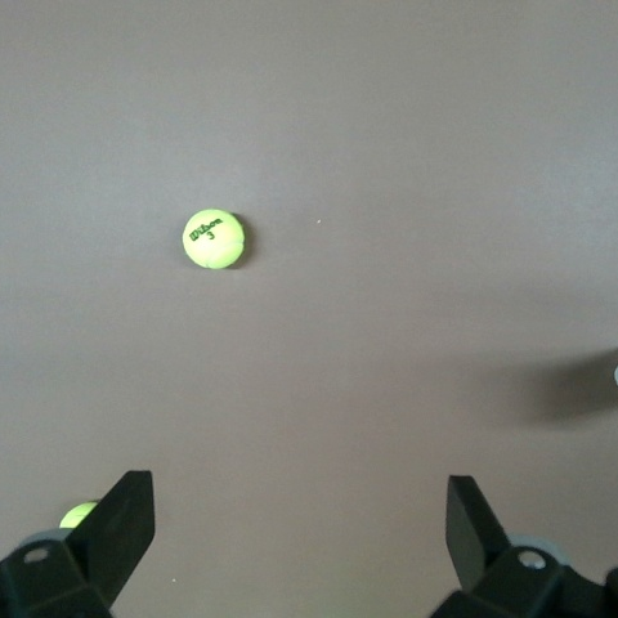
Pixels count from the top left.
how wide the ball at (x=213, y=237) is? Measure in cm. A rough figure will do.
7
